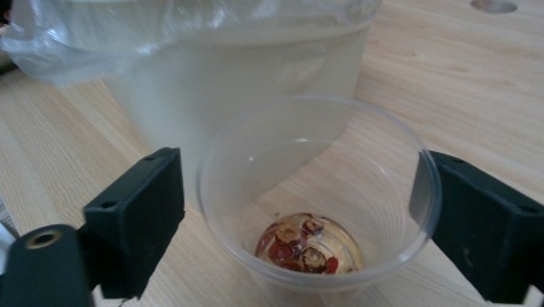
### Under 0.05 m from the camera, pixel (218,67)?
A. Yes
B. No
B

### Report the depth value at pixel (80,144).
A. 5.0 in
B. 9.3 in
B

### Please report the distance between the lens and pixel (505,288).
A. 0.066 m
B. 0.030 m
A

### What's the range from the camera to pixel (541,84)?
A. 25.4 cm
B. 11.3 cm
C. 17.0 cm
A

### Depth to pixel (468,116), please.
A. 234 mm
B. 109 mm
A

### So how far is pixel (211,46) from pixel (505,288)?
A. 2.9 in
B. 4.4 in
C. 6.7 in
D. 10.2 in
B

